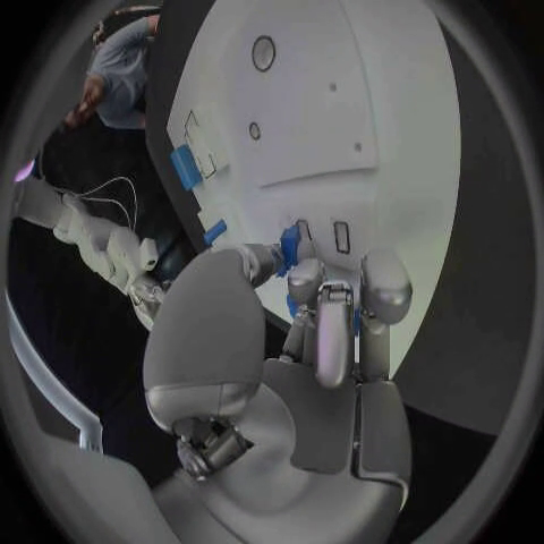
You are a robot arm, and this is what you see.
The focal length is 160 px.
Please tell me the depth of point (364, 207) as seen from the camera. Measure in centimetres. Approximately 8.8 cm
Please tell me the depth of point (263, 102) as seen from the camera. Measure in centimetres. Approximately 8.8 cm
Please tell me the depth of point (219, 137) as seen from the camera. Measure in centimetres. Approximately 14.1 cm
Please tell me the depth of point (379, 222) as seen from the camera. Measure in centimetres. Approximately 9.1 cm
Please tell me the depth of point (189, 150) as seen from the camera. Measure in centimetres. Approximately 19.1 cm
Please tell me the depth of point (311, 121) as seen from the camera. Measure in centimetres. Approximately 7.8 cm
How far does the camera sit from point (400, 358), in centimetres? Approximately 13.9 cm
